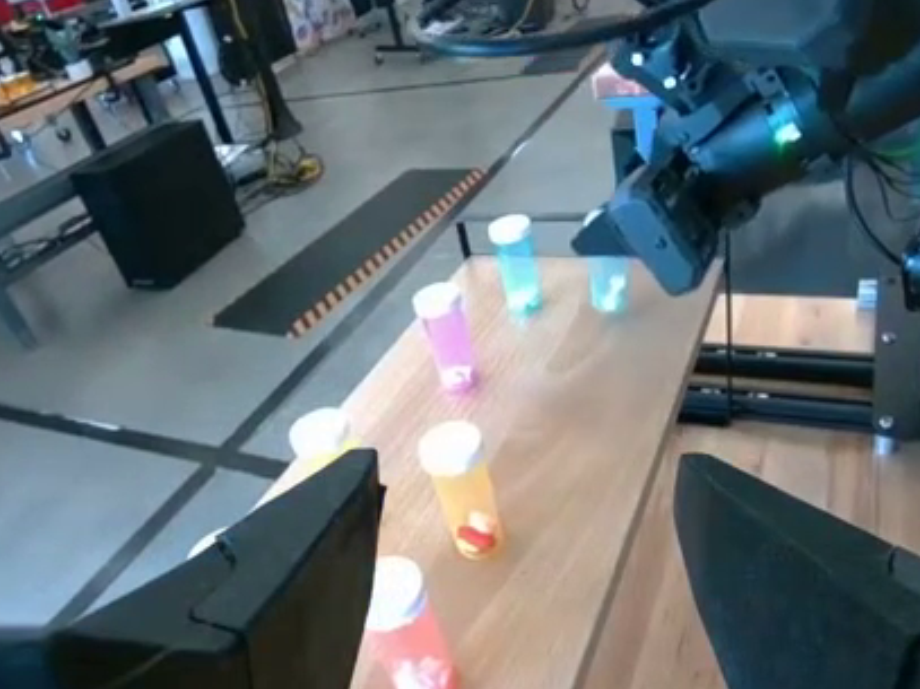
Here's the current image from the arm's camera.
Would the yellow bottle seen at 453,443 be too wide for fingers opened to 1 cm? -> yes
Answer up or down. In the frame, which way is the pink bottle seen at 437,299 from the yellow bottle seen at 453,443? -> up
